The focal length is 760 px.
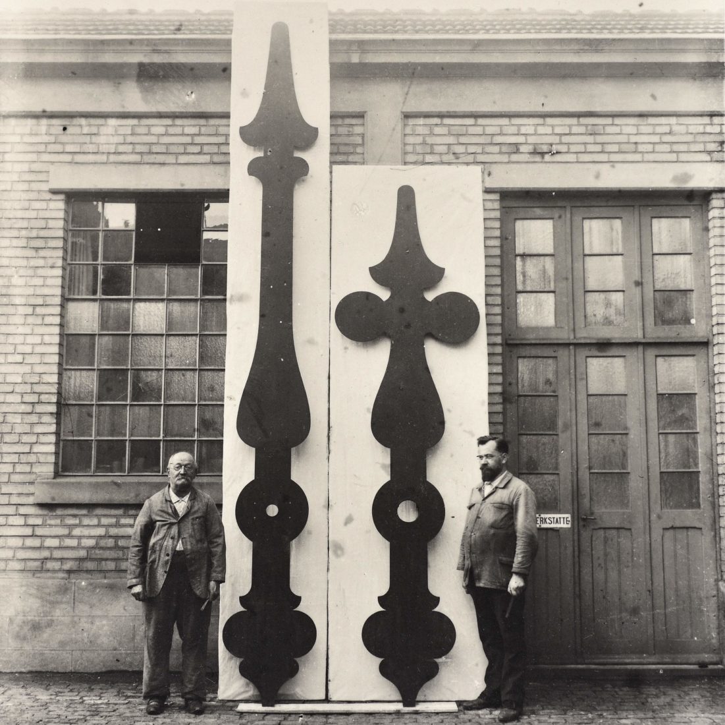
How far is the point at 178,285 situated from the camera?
22.6 feet

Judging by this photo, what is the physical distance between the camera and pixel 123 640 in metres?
6.29

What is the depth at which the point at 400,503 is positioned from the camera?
219 inches

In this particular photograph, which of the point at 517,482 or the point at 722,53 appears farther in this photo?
the point at 722,53

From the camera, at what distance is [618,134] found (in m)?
6.77

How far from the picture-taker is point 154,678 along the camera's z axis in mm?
5344

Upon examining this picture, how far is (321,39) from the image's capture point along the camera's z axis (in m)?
6.07

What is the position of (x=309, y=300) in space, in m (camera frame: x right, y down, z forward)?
(-0.40, -0.47, 5.78)

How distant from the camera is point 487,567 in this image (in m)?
5.32

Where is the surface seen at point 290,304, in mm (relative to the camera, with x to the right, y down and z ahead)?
(-545, -434, 5742)

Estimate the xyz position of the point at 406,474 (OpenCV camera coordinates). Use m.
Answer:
(0.32, 0.82, 5.58)

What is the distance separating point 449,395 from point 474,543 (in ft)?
3.54

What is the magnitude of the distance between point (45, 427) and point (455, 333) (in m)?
3.65

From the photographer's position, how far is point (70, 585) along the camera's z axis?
6395mm

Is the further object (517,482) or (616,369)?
(616,369)

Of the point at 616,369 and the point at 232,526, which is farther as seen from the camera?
the point at 616,369

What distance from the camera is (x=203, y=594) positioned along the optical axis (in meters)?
5.35

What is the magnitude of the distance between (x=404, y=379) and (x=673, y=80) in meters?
3.76

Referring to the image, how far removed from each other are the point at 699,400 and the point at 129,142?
5.54 m

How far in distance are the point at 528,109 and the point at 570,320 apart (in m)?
1.90

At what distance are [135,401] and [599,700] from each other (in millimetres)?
4496
